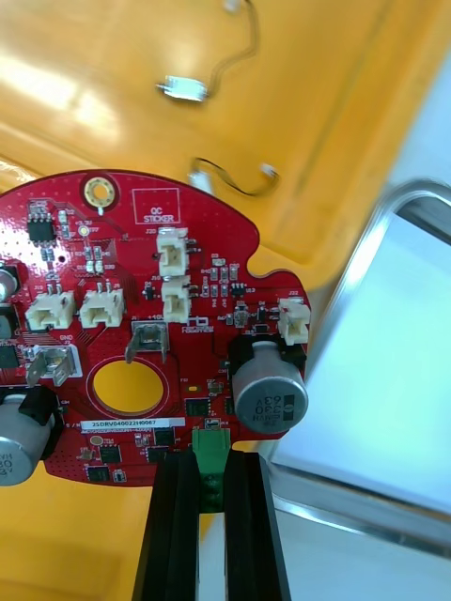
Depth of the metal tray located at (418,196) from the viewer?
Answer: 9.8 inches
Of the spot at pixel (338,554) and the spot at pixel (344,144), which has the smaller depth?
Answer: the spot at pixel (344,144)
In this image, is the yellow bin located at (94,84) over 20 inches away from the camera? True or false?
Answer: false
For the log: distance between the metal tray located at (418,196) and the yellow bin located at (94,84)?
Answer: 8.8 inches
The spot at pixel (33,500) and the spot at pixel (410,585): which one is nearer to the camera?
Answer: the spot at pixel (33,500)
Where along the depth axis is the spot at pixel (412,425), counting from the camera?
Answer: 12.3 inches
